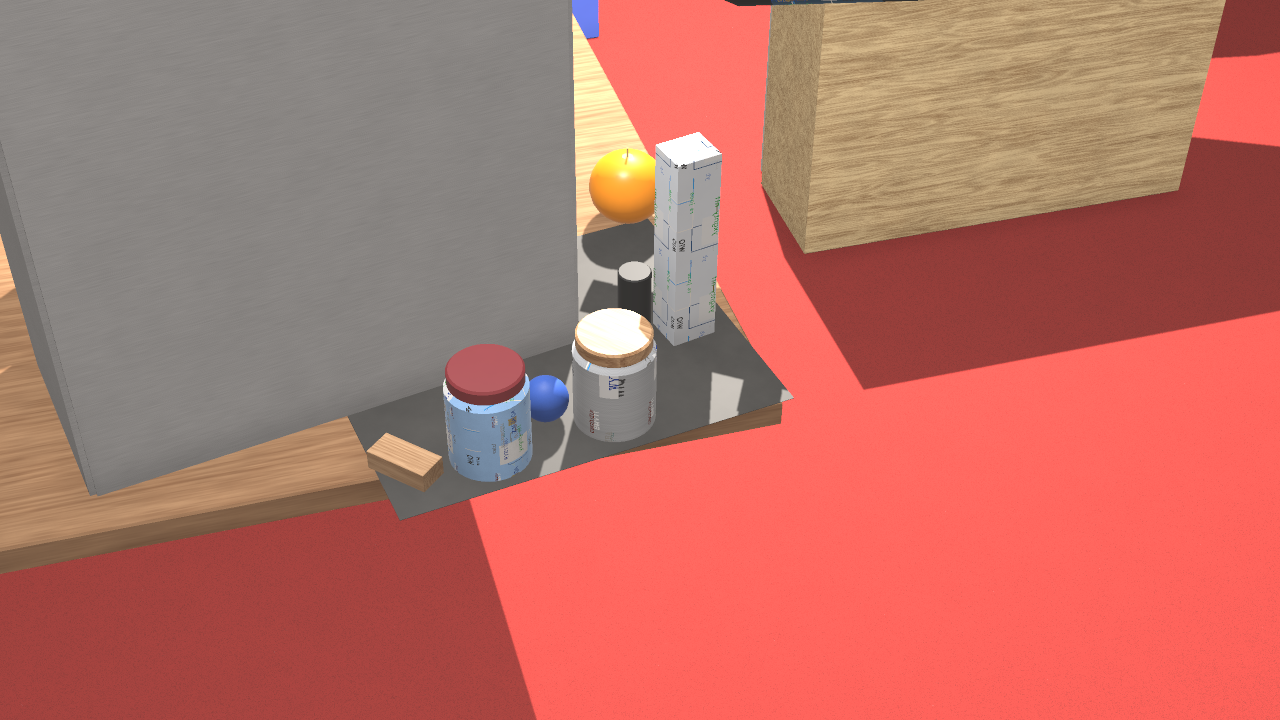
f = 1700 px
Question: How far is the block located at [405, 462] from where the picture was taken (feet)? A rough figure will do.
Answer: 5

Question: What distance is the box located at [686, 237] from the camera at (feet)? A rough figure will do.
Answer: 5

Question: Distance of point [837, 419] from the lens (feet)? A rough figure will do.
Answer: 8

